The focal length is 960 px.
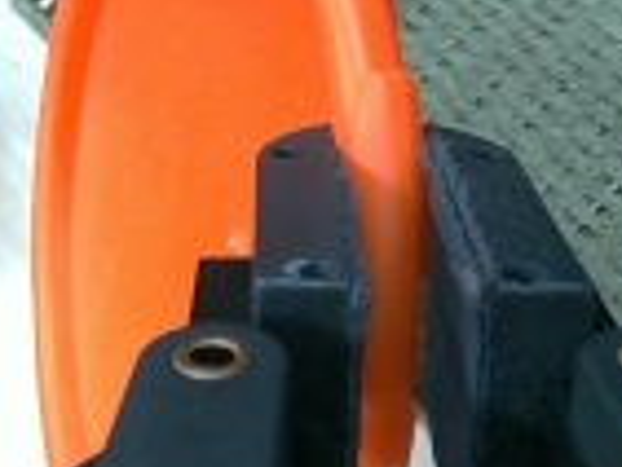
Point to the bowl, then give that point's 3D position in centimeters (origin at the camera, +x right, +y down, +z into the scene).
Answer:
(187,112), at (-2.7, -2.6, 20.4)

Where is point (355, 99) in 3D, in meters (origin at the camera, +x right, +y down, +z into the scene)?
(0.004, -0.013, 0.094)

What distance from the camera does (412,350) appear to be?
0.303 ft

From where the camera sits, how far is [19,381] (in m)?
0.439

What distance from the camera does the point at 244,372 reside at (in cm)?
7.0

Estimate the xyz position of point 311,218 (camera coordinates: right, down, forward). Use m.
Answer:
(0.000, -0.002, 0.085)

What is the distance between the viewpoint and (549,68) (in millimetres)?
391

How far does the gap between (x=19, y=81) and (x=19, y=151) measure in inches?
2.11

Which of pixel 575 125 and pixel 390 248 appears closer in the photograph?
pixel 390 248

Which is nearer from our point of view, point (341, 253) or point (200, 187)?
point (341, 253)

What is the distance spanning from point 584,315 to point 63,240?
197mm

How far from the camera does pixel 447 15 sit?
425 mm

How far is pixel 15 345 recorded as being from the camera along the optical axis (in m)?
0.451

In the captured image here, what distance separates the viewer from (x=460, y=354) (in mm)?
80

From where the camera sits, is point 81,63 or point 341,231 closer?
point 341,231

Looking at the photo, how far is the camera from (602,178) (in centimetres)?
36.1

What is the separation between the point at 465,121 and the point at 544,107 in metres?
0.033
